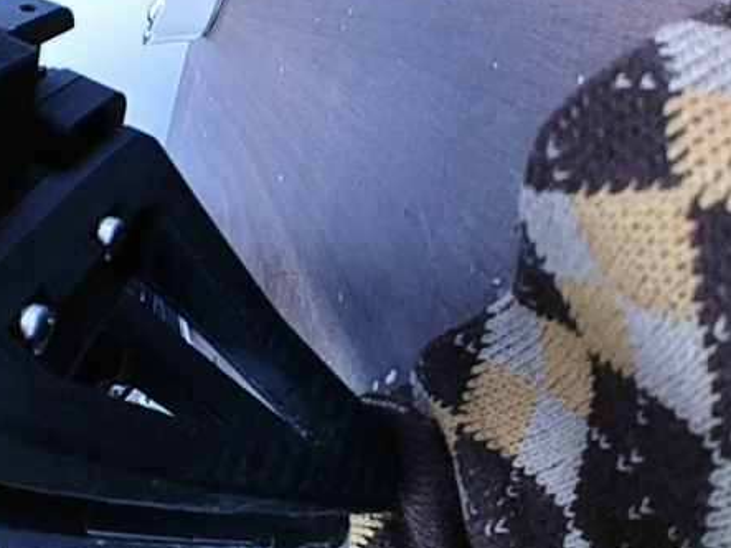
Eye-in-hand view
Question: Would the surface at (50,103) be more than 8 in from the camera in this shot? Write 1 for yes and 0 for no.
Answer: 0

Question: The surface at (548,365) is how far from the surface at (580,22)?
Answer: About 5.7 cm apart.

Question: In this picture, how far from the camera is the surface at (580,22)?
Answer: About 8.2 cm.

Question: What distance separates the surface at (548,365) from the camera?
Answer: 7.4 cm, roughly.

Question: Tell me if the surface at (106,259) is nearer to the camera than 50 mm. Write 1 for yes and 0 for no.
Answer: 0

